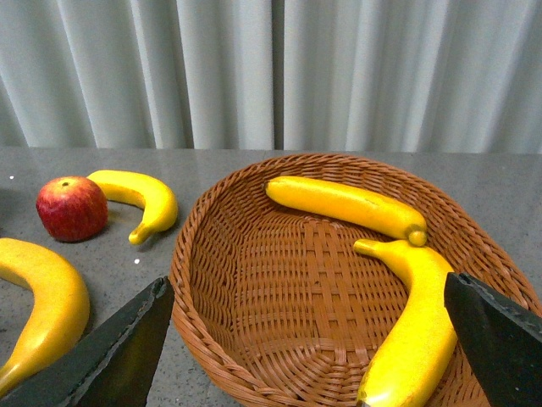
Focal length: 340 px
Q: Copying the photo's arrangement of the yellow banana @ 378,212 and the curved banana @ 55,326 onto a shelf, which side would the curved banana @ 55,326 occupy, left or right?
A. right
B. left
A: B
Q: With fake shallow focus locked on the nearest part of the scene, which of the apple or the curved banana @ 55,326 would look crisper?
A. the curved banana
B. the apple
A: A
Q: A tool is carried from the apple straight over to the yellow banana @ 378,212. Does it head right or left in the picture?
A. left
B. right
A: B
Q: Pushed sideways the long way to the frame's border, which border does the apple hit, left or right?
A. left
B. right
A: B
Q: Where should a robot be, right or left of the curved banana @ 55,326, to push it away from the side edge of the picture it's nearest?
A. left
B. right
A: A
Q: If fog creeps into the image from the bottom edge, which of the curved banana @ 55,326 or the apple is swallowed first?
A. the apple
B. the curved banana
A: B
